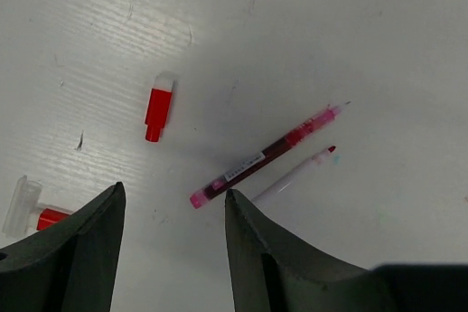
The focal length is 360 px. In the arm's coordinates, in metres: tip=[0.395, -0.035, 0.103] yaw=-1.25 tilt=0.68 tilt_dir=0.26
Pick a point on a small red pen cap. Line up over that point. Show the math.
Small red pen cap: pixel (161, 94)
Spot straight below the gripper: (175, 152)
Error right in the image ≈ -0.009 m
Error up in the image ≈ 0.039 m
Image right, in the arm's axes = (cos(yaw), sin(yaw)) = (cos(-1.25), sin(-1.25)) = (0.315, -0.949)
Image up, in the arm's axes = (-sin(yaw), cos(yaw)) = (0.949, 0.315)
Move = error right × image right + error up × image up = -0.009 × (0.315, -0.949) + 0.039 × (0.949, 0.315) = (0.034, 0.021) m
New position = tip + move = (0.395, -0.035) + (0.034, 0.021) = (0.429, -0.014) m
Length of the move = √(0.034² + 0.021²) = 0.040 m
Lined up before moving (within 0.02 m)? 0.040 ≥ 0.02, so no
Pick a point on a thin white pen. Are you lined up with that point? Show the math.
Thin white pen: pixel (320, 157)
Spot straight below the gripper: (175, 152)
Error right in the image ≈ 0.098 m
Error up in the image ≈ -0.003 m
Image right, in the arm's axes = (cos(yaw), sin(yaw)) = (cos(-1.25), sin(-1.25)) = (0.315, -0.949)
Image up, in the arm's axes = (-sin(yaw), cos(yaw)) = (0.949, 0.315)
Move = error right × image right + error up × image up = 0.098 × (0.315, -0.949) + (-0.003) × (0.949, 0.315) = (0.028, -0.094) m
New position = tip + move = (0.395, -0.035) + (0.028, -0.094) = (0.423, -0.129) m
Length of the move = √(0.028² + (-0.094)²) = 0.098 m
Lined up (within 0.02 m)? 0.098 ≥ 0.02, so no
